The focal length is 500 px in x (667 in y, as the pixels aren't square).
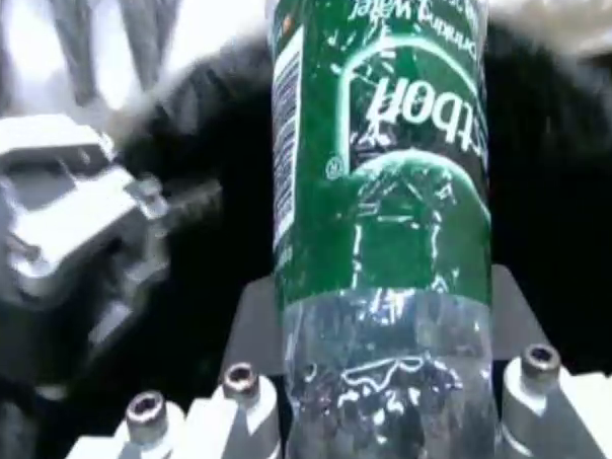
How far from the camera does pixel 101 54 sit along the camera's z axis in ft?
1.258

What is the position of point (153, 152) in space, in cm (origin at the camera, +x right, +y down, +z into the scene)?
(-6.2, -2.4, 21.0)

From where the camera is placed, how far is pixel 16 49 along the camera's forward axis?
0.370 metres

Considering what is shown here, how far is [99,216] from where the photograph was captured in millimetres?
180

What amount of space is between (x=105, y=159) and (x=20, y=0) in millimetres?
223

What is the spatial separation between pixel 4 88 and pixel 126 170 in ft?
0.760

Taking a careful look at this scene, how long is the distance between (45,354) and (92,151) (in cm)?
6.0

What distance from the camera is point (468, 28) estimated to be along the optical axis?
0.108 meters

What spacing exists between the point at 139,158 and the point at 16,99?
0.226 metres

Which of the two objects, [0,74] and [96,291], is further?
[0,74]

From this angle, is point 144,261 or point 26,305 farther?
point 144,261

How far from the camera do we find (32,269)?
16.2 centimetres

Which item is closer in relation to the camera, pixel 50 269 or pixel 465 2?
pixel 465 2

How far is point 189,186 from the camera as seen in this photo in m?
0.213

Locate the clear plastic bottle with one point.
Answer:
(384,192)

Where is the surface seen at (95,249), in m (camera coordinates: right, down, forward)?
(-0.072, 0.005, 0.178)

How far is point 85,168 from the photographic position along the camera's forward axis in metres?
0.199

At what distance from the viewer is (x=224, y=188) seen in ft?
0.707
